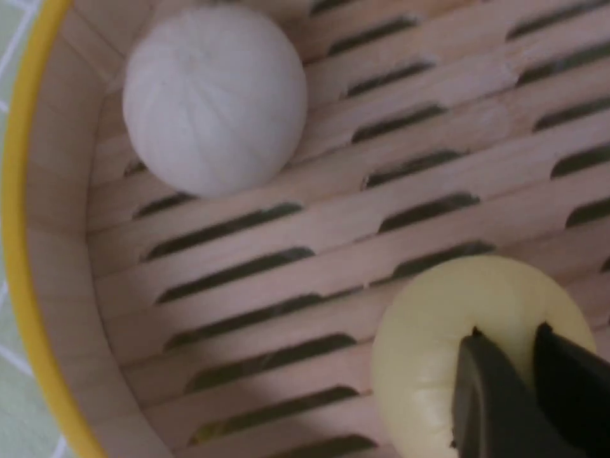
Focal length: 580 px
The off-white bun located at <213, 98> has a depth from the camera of 15.0 cm.
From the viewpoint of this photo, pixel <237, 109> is 15.1 cm away.
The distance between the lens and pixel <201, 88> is 14.9 cm.
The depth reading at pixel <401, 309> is 12.4 cm.
